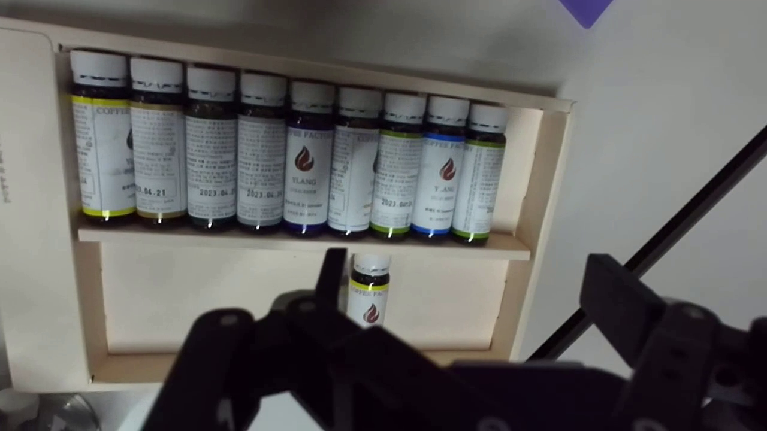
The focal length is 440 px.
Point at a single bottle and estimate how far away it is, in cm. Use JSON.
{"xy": [368, 301], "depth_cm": 25.5}
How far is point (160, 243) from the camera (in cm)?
22.2
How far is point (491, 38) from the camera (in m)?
0.242
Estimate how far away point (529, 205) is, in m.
0.263
